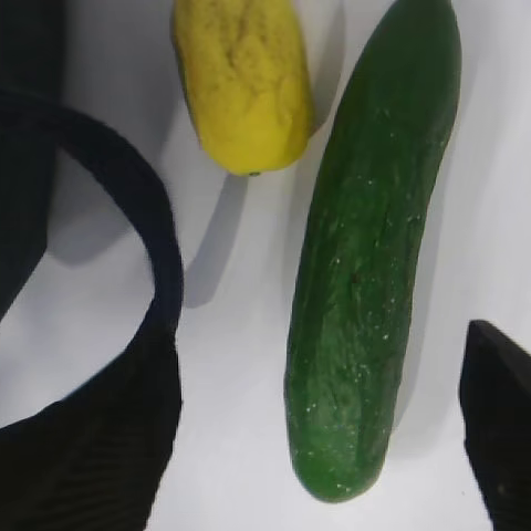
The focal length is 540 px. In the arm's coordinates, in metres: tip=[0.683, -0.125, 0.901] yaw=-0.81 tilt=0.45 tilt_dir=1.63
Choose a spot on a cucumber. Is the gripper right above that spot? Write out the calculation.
Cucumber: pixel (370, 256)
Where the gripper would land: (375, 298)
Error right in the image ≈ -0.002 m
Error up in the image ≈ 0.014 m
Image right, in the arm's axes = (cos(yaw), sin(yaw)) = (cos(-0.81), sin(-0.81)) = (0.689, -0.724)
Image up, in the arm's axes = (-sin(yaw), cos(yaw)) = (0.724, 0.689)
Move = error right × image right + error up × image up = -0.002 × (0.689, -0.724) + 0.014 × (0.724, 0.689) = (0.009, 0.011) m
New position = tip + move = (0.683, -0.125) + (0.009, 0.011) = (0.692, -0.114) m
Length of the move = √(0.009² + 0.011²) = 0.014 m
Lined up (within 0.02 m)? 0.014 < 0.02, so yes
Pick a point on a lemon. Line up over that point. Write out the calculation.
Lemon: pixel (243, 83)
Where the gripper would land: (375, 298)
Error right in the image ≈ -0.046 m
Error up in the image ≈ 0.070 m
Image right, in the arm's axes = (cos(yaw), sin(yaw)) = (cos(-0.81), sin(-0.81)) = (0.689, -0.724)
Image up, in the arm's axes = (-sin(yaw), cos(yaw)) = (0.724, 0.689)
Move = error right × image right + error up × image up = -0.046 × (0.689, -0.724) + 0.070 × (0.724, 0.689) = (0.019, 0.082) m
New position = tip + move = (0.683, -0.125) + (0.019, 0.082) = (0.702, -0.043) m
Length of the move = √(0.019² + 0.082²) = 0.084 m
Lined up to begin with (within 0.02 m)? 0.084 ≥ 0.02, so no
